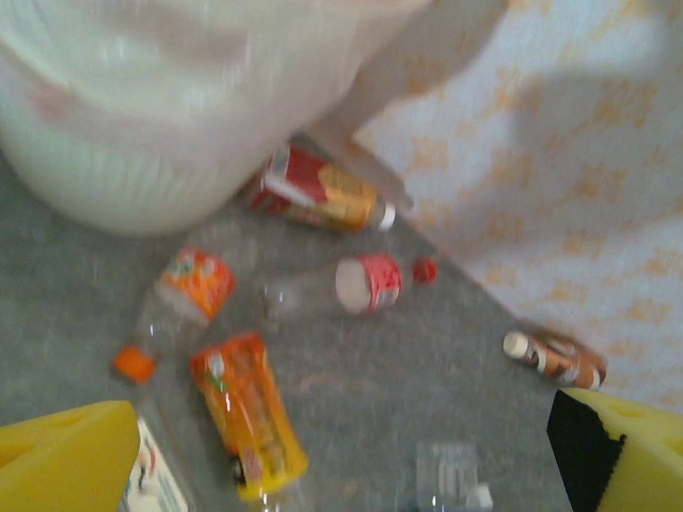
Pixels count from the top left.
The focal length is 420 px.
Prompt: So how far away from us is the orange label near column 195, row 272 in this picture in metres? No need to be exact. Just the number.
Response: 0.35

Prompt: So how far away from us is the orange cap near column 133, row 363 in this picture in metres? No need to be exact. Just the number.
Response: 0.33

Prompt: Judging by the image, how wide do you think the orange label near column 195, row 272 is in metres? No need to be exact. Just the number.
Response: 0.04

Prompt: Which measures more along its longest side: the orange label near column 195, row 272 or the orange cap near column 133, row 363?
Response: orange label

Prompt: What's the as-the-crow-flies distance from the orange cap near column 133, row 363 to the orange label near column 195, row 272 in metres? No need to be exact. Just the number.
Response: 0.09

